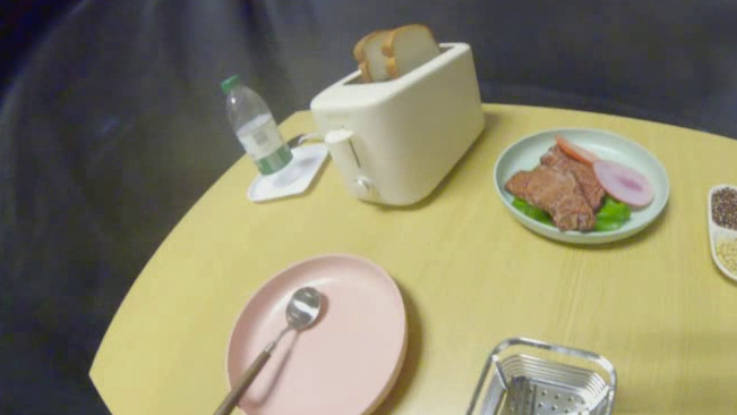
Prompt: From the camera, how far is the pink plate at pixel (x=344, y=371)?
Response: In this image, the depth of the pink plate at pixel (x=344, y=371) is roughly 325mm.

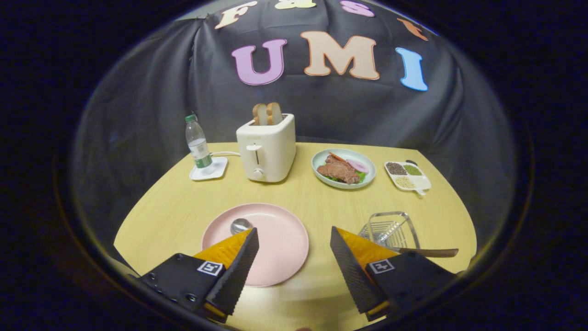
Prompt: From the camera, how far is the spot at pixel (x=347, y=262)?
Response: In this image, the depth of the spot at pixel (x=347, y=262) is roughly 87mm.

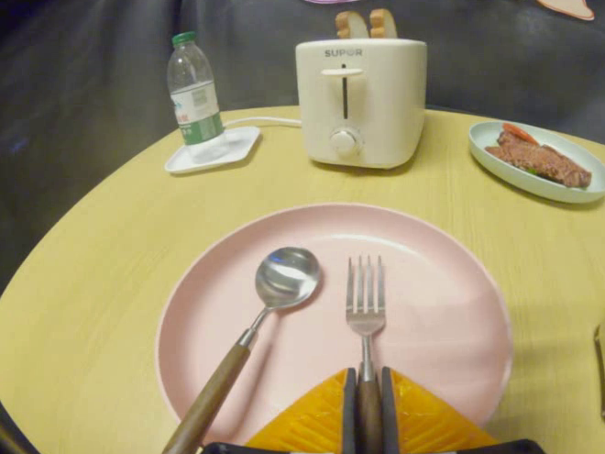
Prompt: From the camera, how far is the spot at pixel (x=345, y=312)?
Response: In this image, the depth of the spot at pixel (x=345, y=312) is roughly 188mm.

